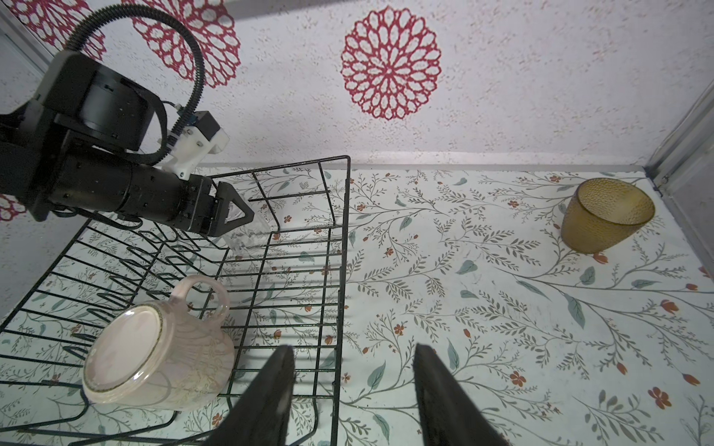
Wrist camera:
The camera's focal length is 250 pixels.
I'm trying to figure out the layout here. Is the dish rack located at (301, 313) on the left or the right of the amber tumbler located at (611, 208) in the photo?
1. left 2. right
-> 1. left
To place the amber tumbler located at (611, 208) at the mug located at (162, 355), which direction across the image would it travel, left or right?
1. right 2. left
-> 2. left
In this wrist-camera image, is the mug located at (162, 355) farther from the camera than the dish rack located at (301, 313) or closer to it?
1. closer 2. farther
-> 1. closer
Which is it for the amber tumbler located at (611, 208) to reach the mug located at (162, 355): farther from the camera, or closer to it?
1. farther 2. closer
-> 2. closer
